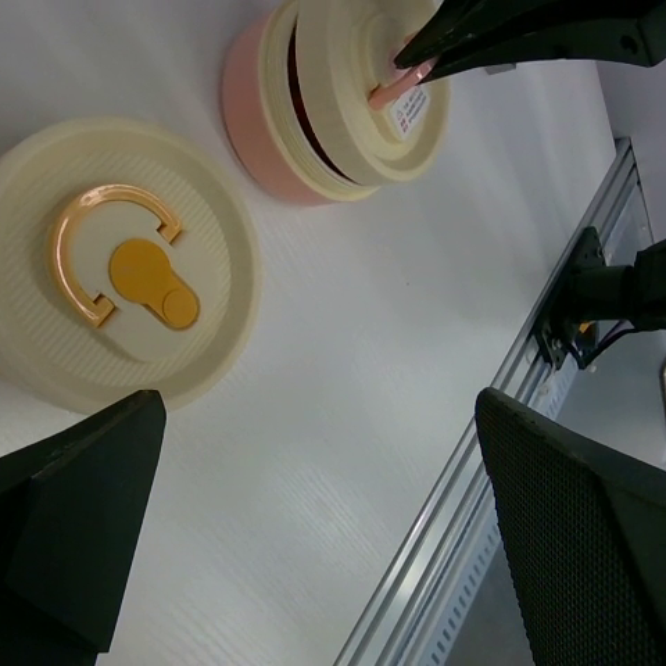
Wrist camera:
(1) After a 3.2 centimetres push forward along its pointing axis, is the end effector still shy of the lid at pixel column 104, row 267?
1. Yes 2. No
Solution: 1
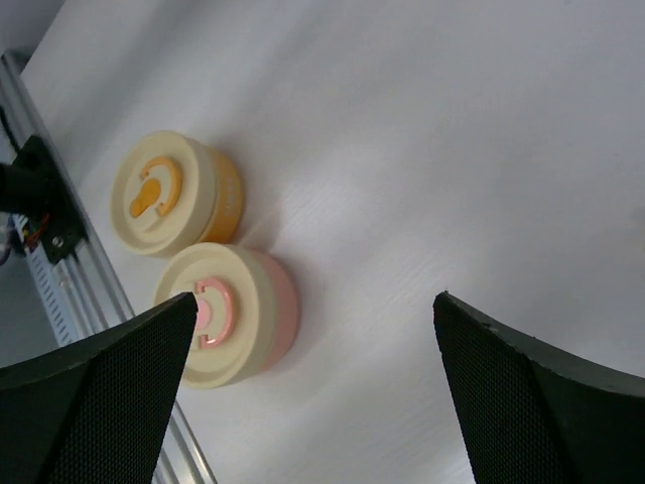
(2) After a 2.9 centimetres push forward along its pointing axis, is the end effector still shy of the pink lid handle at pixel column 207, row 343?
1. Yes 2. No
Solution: 1
